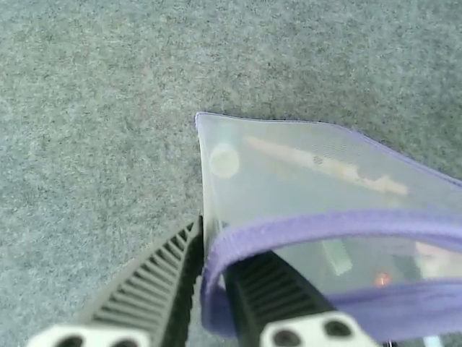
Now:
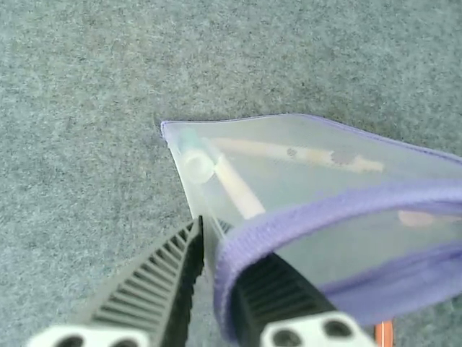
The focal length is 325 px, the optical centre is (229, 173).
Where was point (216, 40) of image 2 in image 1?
[175, 35]
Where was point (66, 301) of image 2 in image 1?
[69, 314]
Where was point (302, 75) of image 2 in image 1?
[267, 55]
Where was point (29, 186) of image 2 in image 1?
[15, 209]
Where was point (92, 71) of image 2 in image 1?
[58, 86]
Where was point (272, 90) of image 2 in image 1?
[239, 75]
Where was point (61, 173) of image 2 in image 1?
[44, 191]
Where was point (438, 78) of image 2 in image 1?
[406, 35]
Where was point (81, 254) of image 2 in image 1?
[76, 267]
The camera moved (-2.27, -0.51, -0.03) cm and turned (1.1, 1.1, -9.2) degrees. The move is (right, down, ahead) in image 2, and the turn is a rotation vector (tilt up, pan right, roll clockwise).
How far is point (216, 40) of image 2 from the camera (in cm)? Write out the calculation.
Same point in image 1: (175, 35)
Lens distortion: small
Corrected for the turn = (175, 35) rotated by (-1.1, -1.1, 9.2) degrees = (191, 35)
Parallax in x = 191 - 216 = -25 px
Pixels from centre = 191 - 229 = -38 px
Depth = (focal length × move right - pixels from centre × move ahead) / parallax = (325 × (-2.27) - (-38) × (-0.03)) / (-25) = (-737.75 - 1.14) / (-25) = -738.89 / (-25) = 29.6 cm
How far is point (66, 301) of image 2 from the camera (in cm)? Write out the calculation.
Same point in image 1: (69, 314)
Lens distortion: small
Corrected for the turn = (69, 314) rotated by (-1.1, -1.1, 9.2) degrees = (38, 294)
Parallax in x = 38 - 66 = -28 px
Pixels from centre = 38 - 229 = -191 px
Depth = (focal length × move right - pixels from centre × move ahead) / parallax = (325 × (-2.27) - (-191) × (-0.03)) / (-28) = (-737.75 - 5.73) / (-28) = -743.48 / (-28) = 26.6 cm
